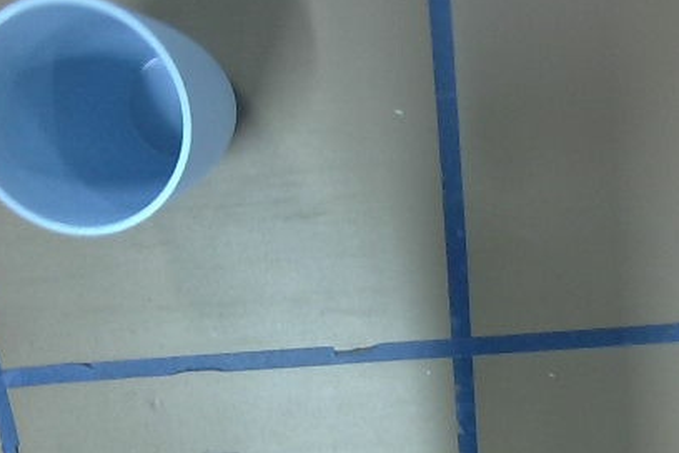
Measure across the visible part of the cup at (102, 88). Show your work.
Real size: about 8.7 cm
Endpoints: (35, 223), (139, 15)
Size in pixels = sqrt((139 - 35)^2 + (223 - 15)^2) = 233 px
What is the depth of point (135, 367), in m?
0.400
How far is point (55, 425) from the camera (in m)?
0.407
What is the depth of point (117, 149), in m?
0.356
